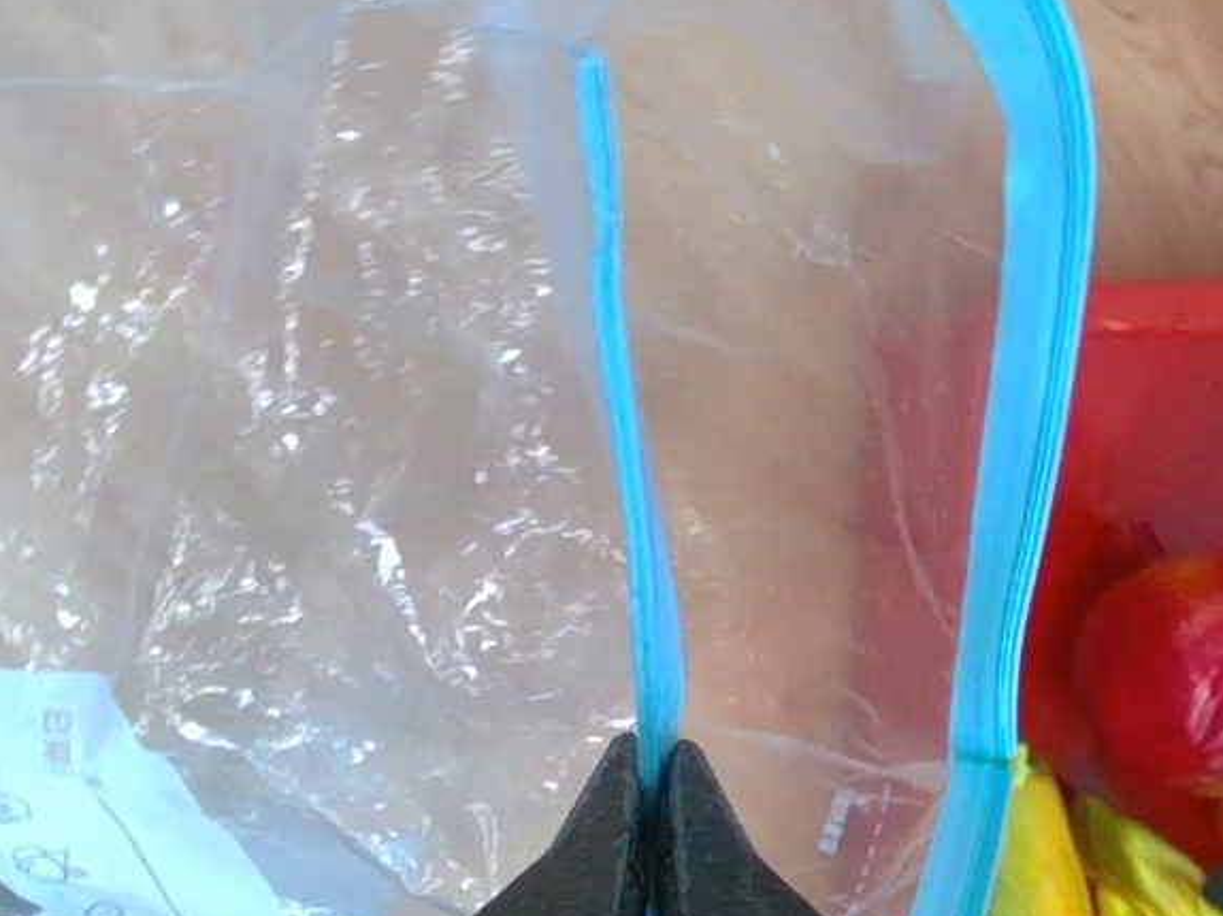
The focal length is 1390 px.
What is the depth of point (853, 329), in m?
0.400
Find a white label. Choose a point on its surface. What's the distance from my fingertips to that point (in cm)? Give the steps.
Where the fingertips would meet: at (656, 775), depth ≈ 14.9 cm
White label: at (82, 827), depth ≈ 34.2 cm
Ahead = object depth − fingertip depth = 34.2 − 14.9 = 19.3 cm
Right of the fingertips ≈ -14.3 cm
Down from the fingertips ≈ 3.8 cm
Distance = √(ahead² + right² + down²) = √(19.3² + (-14.3)² + 3.8²) = 24.3 cm
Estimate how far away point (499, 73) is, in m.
0.329
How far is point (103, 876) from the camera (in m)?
0.347
